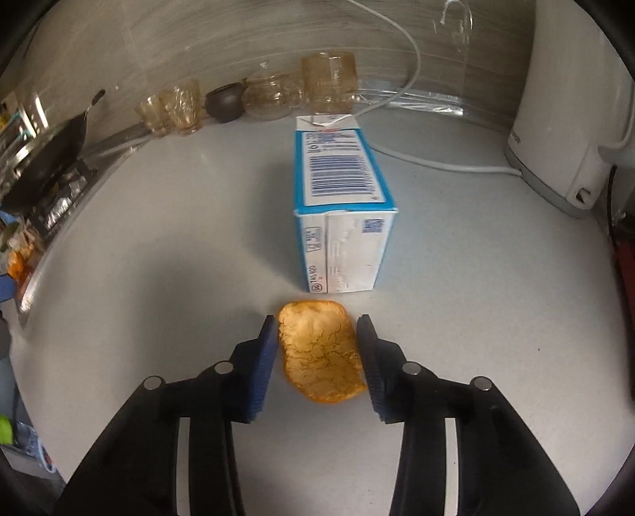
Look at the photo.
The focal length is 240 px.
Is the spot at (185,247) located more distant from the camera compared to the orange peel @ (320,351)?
Yes.
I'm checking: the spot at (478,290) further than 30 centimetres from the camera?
No.
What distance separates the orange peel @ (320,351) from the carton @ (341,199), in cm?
6.9 centimetres.
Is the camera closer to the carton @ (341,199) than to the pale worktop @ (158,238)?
Yes.
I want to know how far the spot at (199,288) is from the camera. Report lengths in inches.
6.1 inches.
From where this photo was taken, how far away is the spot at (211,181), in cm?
23.0 centimetres.
